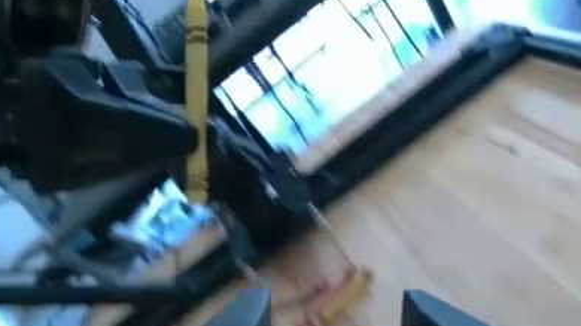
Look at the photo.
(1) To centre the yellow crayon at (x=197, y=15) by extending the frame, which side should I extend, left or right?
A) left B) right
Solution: A) left
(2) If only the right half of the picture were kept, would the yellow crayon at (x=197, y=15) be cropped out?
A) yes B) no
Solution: A) yes
